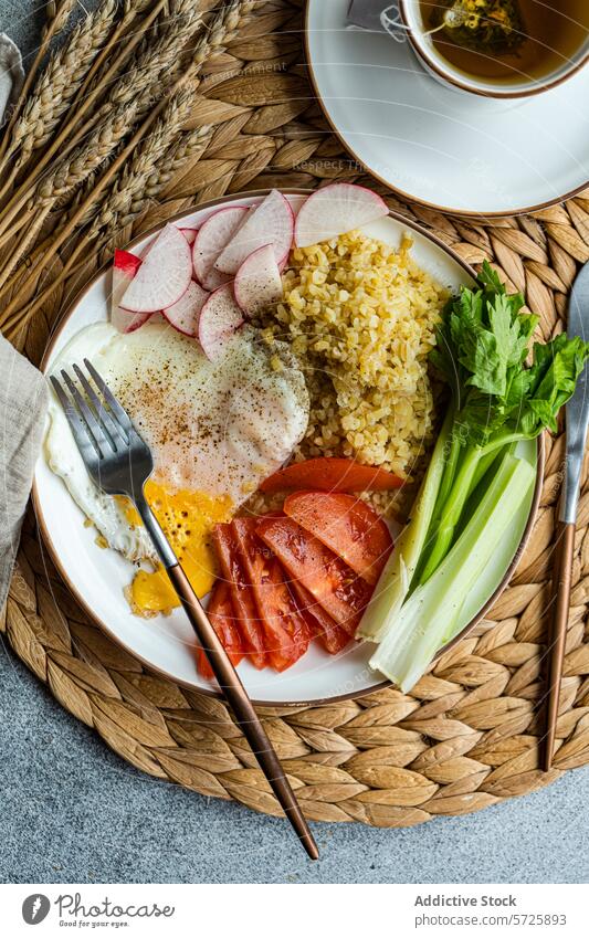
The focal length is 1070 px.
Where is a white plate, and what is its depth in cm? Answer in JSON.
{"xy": [175, 631], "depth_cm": 44.6}
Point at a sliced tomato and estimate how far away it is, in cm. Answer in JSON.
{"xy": [272, 599], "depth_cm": 44.2}
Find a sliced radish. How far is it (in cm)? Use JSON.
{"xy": [336, 212], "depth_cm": 43.6}
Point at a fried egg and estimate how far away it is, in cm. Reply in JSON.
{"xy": [182, 441], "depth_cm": 45.0}
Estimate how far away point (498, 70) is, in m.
0.411
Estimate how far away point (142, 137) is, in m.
0.449
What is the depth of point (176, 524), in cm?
44.8
